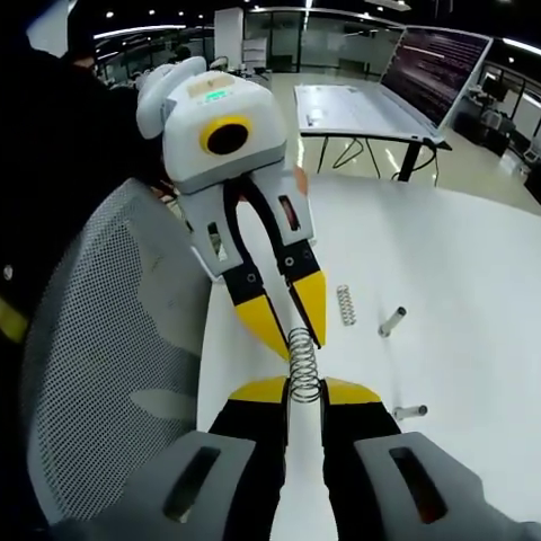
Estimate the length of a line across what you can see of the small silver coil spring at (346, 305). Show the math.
True size ~ 5.4 cm
Edge pixels: (342, 285), (350, 325)
Size in the image = sqrt((350 - 342)**2 + (325 - 285)**2) = 41 px
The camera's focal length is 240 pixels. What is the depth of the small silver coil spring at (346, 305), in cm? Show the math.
Distance from the camera = focal length * true size / size in the image = 240 * 5.4 / 41 = 31.6 cm
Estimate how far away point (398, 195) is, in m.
0.455
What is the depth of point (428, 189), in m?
0.481
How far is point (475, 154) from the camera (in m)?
2.841
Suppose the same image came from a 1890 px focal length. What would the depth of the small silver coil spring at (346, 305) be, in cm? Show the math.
Distance from the camera = focal length * true size / size in the image = 1890 * 5.4 / 41 = 248.9 cm
